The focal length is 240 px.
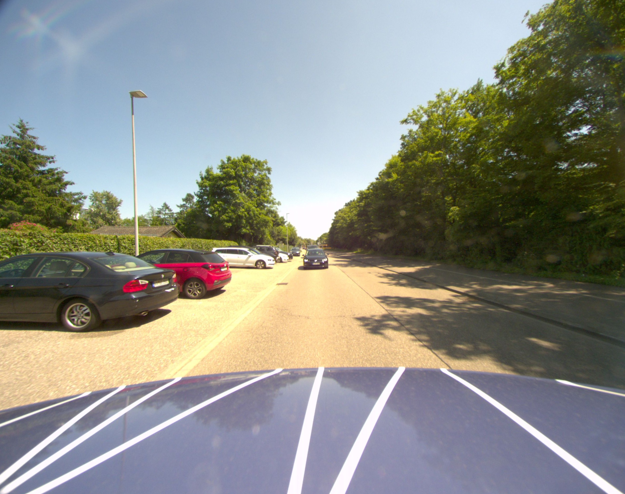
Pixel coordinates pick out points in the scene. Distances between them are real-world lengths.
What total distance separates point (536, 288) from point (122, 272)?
37.6 feet

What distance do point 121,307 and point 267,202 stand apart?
3061 centimetres

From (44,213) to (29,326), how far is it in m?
23.3

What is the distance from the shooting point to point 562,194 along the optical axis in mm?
8815

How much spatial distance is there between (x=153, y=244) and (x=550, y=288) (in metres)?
17.5

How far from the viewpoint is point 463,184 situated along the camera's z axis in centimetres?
1917

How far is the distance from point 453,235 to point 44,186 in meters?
32.7

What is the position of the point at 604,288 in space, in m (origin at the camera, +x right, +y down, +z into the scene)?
(8.58, 1.21, 6.63)

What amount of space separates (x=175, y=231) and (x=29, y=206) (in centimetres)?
1082

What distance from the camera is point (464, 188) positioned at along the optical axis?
19.2 meters

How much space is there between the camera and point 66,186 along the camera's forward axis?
21.6m

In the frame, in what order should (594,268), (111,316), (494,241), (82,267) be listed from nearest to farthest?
(111,316) < (82,267) < (594,268) < (494,241)

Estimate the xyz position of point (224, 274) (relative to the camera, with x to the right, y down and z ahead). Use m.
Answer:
(-2.91, 0.93, 8.07)

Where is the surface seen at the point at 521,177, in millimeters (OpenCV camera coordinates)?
(9390, -3137, 10323)

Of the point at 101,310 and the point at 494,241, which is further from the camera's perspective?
the point at 494,241

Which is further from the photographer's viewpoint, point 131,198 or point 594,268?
point 131,198

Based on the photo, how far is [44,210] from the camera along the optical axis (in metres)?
20.3

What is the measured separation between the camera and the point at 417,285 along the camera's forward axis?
931 cm

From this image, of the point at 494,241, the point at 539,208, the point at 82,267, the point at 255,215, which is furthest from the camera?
the point at 255,215

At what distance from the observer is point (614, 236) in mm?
8036

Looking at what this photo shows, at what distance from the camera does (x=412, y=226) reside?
84.3 ft

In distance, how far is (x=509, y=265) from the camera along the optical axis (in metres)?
11.2

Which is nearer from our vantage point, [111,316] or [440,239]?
[111,316]
